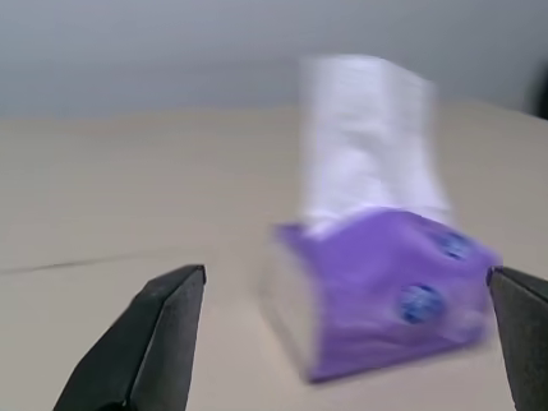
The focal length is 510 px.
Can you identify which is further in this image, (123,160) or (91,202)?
(123,160)

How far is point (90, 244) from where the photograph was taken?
1.489 feet

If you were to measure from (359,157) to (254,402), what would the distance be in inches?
5.93

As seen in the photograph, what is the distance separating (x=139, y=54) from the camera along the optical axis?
1.158 meters

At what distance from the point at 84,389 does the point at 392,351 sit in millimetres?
226

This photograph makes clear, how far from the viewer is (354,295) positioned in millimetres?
256

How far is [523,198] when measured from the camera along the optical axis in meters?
0.535

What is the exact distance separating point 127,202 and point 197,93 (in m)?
0.715

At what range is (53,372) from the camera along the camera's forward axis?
28.9cm

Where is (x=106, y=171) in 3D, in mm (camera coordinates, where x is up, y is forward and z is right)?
(43, 666, -218)

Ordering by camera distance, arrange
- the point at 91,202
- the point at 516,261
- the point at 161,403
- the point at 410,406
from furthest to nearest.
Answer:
the point at 91,202
the point at 516,261
the point at 410,406
the point at 161,403

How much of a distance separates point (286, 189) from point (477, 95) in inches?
41.73

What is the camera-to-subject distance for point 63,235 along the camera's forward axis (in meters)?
0.474

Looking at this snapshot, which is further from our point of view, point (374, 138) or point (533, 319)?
point (374, 138)

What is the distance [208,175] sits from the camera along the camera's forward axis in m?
0.639

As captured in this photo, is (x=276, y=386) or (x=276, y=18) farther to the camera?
(x=276, y=18)

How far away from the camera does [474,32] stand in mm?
1342

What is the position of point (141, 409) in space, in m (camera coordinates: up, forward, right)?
(-0.032, 0.077, -0.021)

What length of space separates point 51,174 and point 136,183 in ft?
0.419

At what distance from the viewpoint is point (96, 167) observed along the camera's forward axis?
686mm

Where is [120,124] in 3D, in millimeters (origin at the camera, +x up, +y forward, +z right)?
(151, 960, -287)

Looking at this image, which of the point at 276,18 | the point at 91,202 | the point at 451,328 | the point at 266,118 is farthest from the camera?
the point at 276,18

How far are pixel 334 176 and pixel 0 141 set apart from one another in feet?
2.479
